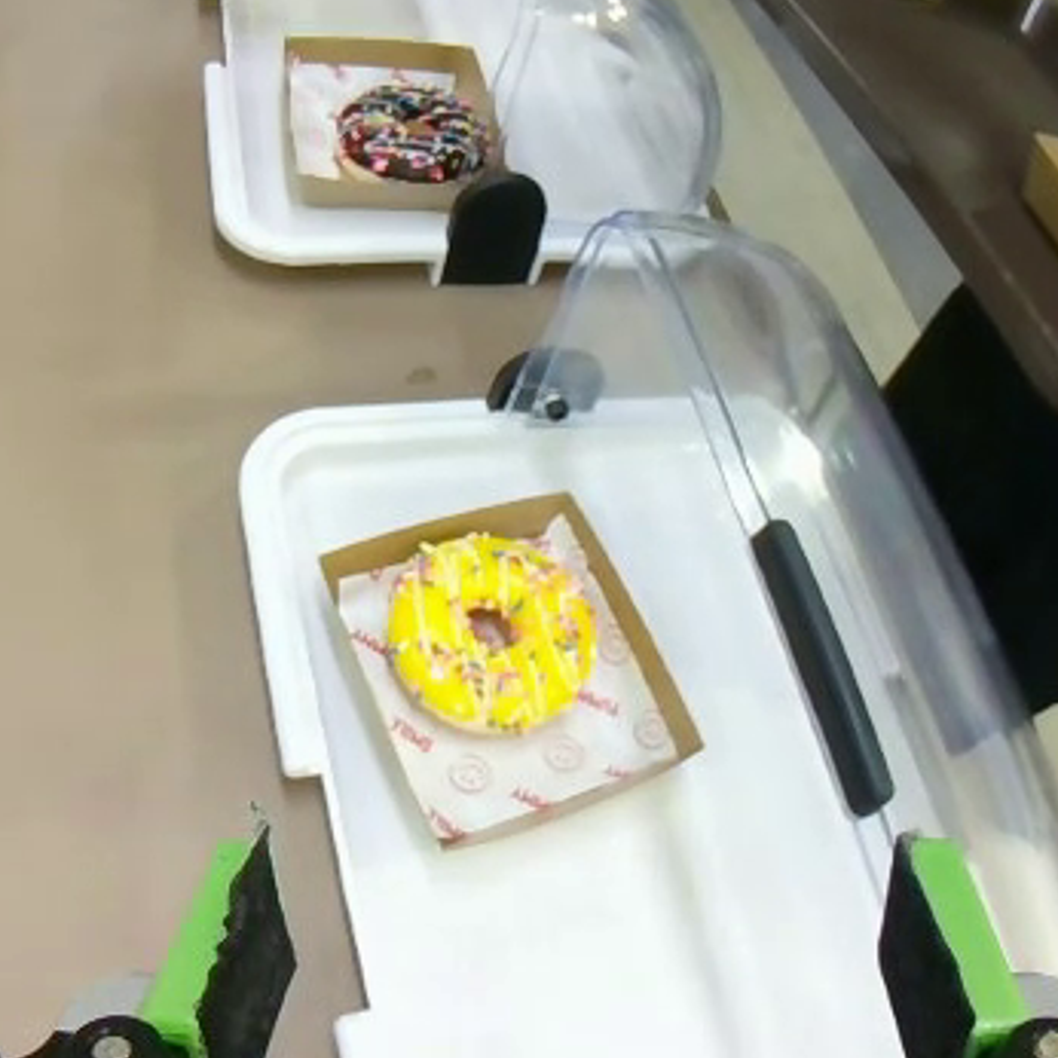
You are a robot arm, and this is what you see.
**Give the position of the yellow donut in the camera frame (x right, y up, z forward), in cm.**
(-3.2, -2.5, 48.6)

